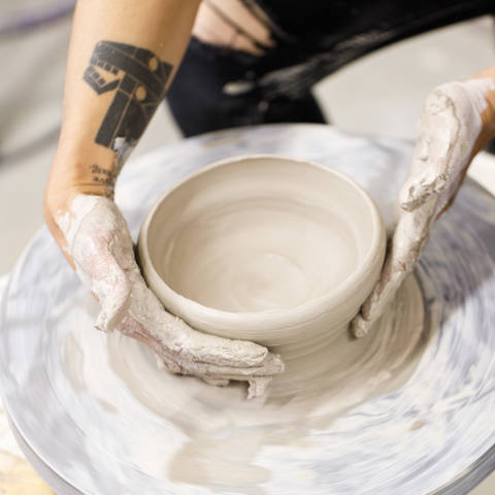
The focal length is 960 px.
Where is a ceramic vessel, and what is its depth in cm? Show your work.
Pixel: (264, 252)
Edge pixels: (138, 243), (382, 258)
Size in pixels = √((382 − 138)² + (258 − 243)²) = 244 px
Real size ≈ 18.5 cm
Depth = focal length × real size ÷ size in pixels = 960 × 18.5 ÷ 244 = 72.8 cm
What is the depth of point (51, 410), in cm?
66.2
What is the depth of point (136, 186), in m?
0.827
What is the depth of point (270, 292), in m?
0.718
